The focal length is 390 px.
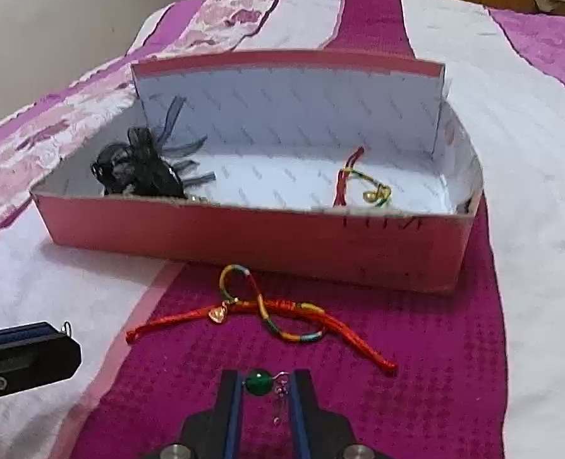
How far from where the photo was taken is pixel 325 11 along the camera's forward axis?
983mm

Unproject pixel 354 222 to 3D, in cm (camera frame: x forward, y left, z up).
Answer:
(17.2, -3.2, 0.4)

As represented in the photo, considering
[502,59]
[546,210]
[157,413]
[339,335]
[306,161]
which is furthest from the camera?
[502,59]

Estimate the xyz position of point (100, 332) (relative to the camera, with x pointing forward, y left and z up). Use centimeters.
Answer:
(18.1, 9.5, -5.2)

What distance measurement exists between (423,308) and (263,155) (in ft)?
0.629

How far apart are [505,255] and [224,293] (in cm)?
16.1

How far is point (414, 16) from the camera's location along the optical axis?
938mm

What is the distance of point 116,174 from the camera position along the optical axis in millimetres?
246

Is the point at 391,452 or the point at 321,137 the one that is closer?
the point at 391,452

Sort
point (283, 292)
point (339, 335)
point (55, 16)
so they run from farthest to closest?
point (55, 16)
point (283, 292)
point (339, 335)

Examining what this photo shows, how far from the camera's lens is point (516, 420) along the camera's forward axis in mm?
123

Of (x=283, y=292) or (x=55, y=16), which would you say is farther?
(x=55, y=16)

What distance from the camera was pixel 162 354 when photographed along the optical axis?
0.167 m

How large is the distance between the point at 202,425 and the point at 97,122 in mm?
450

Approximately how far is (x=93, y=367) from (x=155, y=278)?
0.064m

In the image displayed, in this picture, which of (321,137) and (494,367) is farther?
(321,137)

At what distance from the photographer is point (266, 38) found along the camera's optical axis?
821mm

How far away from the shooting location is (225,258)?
0.207 meters

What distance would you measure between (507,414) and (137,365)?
0.166 m

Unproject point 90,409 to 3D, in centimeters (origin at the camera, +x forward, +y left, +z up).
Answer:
(14.4, 8.6, -7.8)

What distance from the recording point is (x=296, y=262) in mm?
195

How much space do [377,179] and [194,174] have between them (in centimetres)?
14.2

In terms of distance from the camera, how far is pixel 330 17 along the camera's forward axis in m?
0.956
